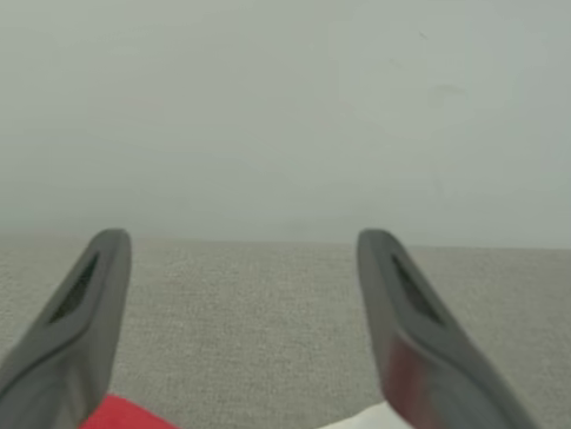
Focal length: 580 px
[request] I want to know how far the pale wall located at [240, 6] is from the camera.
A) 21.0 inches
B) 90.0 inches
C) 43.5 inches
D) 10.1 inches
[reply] A
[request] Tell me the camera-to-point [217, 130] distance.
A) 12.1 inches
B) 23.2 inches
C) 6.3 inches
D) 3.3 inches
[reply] B
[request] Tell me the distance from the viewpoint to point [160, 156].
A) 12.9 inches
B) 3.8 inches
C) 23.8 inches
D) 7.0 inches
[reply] C
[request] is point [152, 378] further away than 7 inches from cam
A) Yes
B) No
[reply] A
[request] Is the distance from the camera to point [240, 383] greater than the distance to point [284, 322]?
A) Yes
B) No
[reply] B
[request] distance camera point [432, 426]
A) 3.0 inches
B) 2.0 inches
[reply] A
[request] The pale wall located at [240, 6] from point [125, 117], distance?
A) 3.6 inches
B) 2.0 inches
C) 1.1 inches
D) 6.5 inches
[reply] D
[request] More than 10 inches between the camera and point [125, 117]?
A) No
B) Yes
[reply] B
